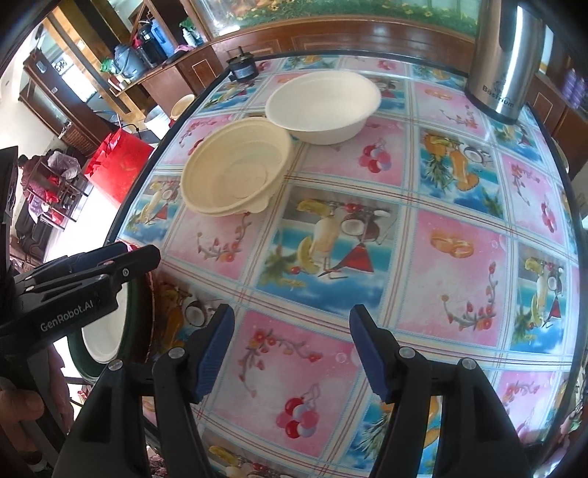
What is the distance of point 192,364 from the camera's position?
0.240 feet

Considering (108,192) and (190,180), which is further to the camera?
(108,192)

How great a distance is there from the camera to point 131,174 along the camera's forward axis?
54.4 cm

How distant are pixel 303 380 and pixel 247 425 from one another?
0.263 ft

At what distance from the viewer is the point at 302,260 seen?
0.227 m

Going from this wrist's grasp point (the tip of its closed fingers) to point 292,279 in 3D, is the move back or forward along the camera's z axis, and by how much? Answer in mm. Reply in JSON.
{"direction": "forward", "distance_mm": 93}

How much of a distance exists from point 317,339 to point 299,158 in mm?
215

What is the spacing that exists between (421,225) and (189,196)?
0.259 metres

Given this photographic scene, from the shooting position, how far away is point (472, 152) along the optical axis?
0.220 meters

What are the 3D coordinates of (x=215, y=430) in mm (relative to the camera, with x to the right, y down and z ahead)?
(-83, 197, 177)

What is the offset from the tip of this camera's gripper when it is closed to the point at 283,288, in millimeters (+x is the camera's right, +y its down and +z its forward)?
(-10, 3, 92)

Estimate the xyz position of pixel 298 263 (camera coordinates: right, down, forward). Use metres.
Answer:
(0.006, 0.014, 0.227)

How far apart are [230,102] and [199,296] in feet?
1.250

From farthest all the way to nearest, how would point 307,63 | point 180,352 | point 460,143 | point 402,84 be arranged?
point 307,63 → point 402,84 → point 460,143 → point 180,352

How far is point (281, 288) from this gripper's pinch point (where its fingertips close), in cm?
9.3

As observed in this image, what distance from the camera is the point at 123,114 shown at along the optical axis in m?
1.446

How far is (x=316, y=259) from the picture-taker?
0.732 feet

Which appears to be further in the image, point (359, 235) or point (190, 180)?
point (190, 180)

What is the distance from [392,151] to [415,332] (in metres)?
0.212

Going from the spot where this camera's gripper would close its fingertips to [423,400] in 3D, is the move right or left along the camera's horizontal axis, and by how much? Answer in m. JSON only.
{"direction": "right", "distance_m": 0.041}

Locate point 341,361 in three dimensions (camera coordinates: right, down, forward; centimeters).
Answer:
(4.5, 10.1, 18.3)

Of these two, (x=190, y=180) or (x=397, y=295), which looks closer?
(x=397, y=295)

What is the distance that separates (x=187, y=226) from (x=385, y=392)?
0.951 feet

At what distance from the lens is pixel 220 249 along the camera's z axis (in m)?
0.256

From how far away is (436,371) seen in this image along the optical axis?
0.215ft

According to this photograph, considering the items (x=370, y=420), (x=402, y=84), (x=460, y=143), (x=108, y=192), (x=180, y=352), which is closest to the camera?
(x=180, y=352)

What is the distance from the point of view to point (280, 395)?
0.183 meters
